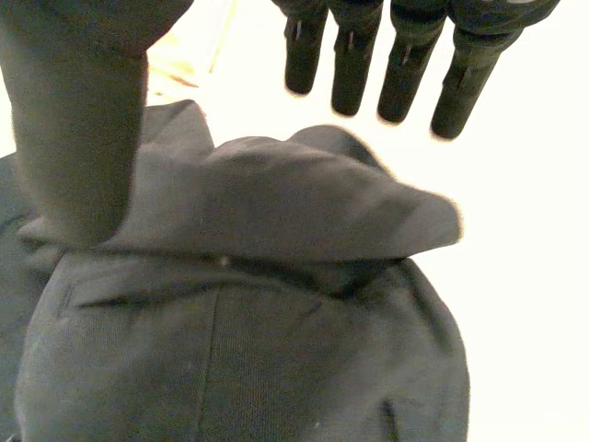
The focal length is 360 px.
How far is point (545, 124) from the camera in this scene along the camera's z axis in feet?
1.829

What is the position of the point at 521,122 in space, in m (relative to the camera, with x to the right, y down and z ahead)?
(0.368, -0.152, 0.575)

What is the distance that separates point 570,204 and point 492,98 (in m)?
0.206

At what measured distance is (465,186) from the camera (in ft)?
2.072

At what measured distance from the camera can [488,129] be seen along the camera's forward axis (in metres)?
0.602

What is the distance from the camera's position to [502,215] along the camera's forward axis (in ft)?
1.972

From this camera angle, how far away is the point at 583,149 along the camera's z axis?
53.5cm

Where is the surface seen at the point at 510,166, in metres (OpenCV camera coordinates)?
(0.359, -0.085, 0.589)

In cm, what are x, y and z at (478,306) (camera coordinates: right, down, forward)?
(26.9, 12.7, 51.9)

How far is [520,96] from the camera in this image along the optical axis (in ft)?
1.875

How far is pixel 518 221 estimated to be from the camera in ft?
1.931

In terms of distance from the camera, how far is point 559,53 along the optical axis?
53.9 cm

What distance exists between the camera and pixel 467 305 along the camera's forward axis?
1.707 feet
